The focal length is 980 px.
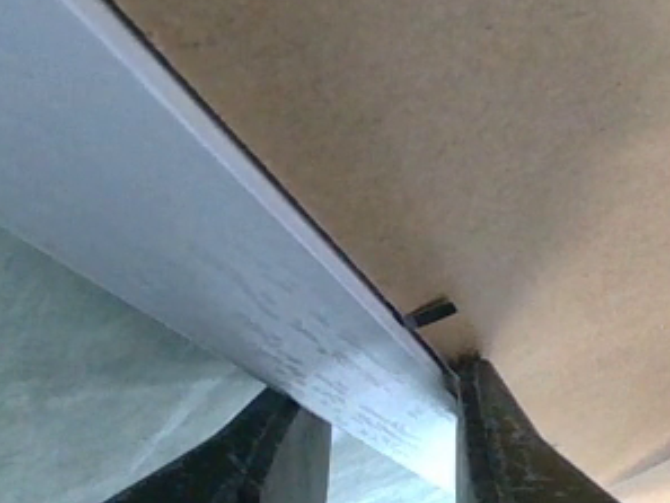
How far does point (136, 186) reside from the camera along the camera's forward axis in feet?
0.252

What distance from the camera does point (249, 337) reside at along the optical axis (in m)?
0.109

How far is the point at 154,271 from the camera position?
90 mm

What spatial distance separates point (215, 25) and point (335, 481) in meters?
0.150

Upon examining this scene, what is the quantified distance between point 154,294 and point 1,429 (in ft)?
0.145

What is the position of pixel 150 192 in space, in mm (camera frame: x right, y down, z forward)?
(-14, -5, 78)

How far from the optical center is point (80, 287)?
0.106 m

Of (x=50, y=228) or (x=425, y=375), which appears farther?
(x=425, y=375)

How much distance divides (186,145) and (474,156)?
3.4 centimetres

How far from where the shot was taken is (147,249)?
0.284 ft

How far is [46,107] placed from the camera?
2.60 inches

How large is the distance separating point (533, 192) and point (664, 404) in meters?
0.142

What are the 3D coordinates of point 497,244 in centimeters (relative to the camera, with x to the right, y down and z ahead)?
(2.0, -0.1, 11.5)

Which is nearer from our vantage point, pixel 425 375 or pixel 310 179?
pixel 310 179

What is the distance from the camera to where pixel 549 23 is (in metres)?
0.082

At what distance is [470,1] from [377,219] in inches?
1.18

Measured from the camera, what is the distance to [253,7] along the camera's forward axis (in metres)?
0.069

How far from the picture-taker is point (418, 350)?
0.128 metres

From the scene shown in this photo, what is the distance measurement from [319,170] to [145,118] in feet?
0.074

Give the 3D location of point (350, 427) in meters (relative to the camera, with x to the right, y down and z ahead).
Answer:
(0.003, 0.026, 0.145)
